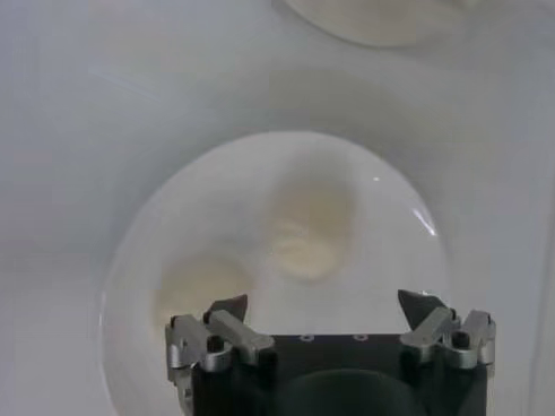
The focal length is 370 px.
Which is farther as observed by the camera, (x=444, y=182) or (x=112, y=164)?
(x=444, y=182)

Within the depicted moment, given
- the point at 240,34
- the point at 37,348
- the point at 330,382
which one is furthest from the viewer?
the point at 240,34

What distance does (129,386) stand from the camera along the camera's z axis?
0.29 meters

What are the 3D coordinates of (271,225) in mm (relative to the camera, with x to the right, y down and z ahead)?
(-4, 15, 329)

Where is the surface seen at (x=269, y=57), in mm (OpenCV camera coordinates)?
(-6, -135, 336)

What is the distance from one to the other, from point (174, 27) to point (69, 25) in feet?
0.25

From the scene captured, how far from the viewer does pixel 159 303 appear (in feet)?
0.99

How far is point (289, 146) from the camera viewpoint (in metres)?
0.31

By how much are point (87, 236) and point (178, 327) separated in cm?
16.2

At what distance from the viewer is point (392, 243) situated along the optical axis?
35.5cm

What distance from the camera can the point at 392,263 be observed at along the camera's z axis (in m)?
0.36

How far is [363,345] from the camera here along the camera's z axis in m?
0.15

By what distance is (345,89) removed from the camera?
356mm

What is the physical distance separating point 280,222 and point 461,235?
0.21 metres

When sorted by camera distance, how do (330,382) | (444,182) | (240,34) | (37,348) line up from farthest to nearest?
1. (444,182)
2. (240,34)
3. (37,348)
4. (330,382)

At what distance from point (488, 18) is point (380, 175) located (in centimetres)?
24.2

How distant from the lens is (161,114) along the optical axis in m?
0.31

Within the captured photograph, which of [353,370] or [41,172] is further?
[41,172]

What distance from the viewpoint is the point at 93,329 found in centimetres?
29.7

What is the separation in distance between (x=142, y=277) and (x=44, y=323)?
0.08 m

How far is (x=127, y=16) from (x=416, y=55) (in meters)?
0.27

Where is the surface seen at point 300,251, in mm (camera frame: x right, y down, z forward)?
(21, 39, 337)

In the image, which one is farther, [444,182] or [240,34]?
[444,182]
